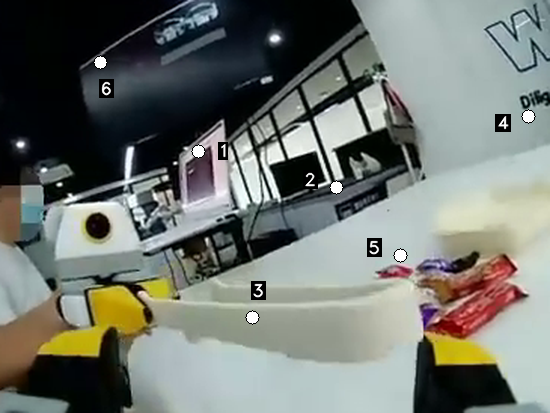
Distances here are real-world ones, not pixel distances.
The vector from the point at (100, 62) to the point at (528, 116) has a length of 113.4 inches.
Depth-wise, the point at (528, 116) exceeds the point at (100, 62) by 41.7 inches.
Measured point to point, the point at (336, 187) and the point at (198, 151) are 73.5 inches apart.
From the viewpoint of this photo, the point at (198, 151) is 36.5 inches away.
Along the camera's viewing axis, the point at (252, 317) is 3.5 inches out.
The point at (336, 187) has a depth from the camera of 103.8 inches.
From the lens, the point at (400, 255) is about 17.7 inches away.
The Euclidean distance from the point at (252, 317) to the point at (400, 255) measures 16.3 inches.
